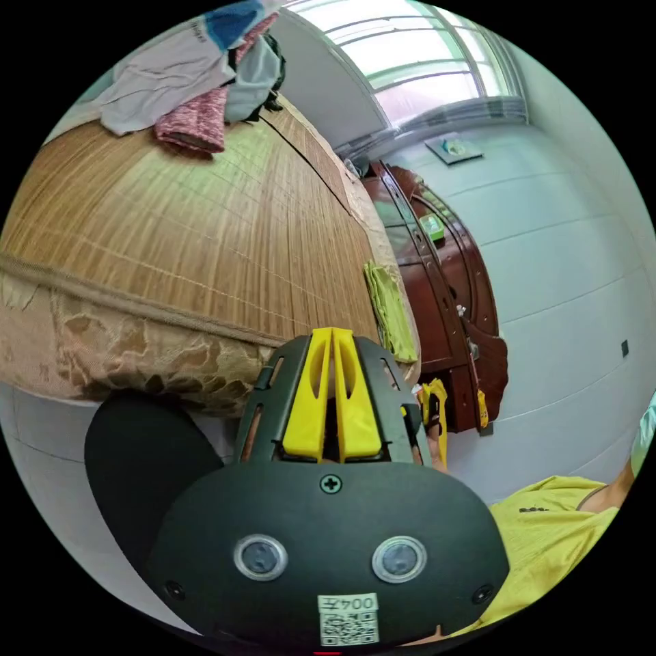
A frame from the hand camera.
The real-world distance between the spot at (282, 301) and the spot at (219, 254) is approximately 12.0 centimetres.
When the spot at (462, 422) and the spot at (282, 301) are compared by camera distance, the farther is the spot at (462, 422).
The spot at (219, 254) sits 21.0 centimetres from the camera.
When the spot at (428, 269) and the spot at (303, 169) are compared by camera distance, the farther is the spot at (428, 269).
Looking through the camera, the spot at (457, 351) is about 94.4 centimetres away.
